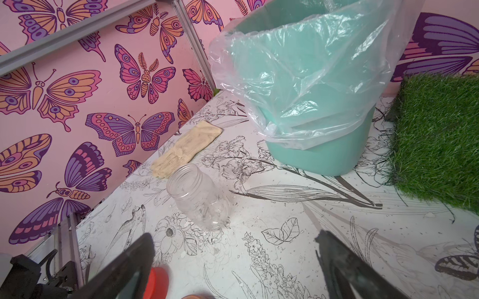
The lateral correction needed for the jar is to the left.
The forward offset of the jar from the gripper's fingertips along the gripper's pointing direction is 15.4 cm.
